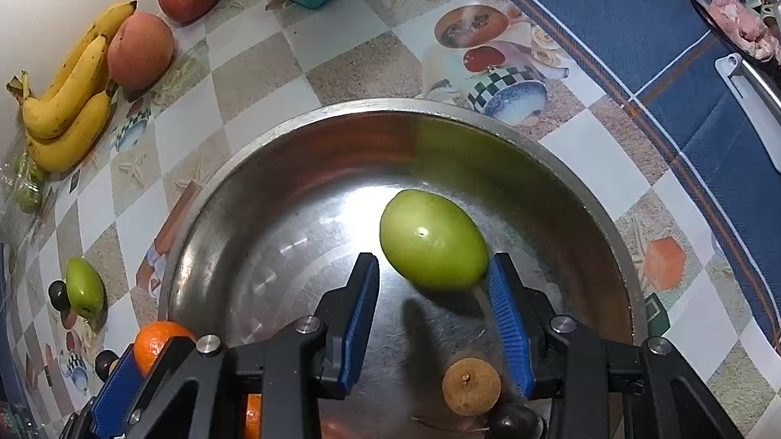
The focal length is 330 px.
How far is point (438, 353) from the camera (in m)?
0.144
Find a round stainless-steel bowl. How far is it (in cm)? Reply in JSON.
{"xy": [275, 230], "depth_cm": 16.8}
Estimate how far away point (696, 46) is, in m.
0.204
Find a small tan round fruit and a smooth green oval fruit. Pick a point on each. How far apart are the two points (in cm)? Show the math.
Small tan round fruit: at (473, 383), depth: about 11.9 cm
Smooth green oval fruit: at (430, 240), depth: about 12.6 cm
Difference across the image: about 6.4 cm
Depth difference = 12.6 - 11.9 = 0.7 cm
Distance = sqrt(difference across the image^2 + depth difference^2) = sqrt(6.4^2 + 0.7^2) = 6.4 cm
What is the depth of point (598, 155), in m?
0.173
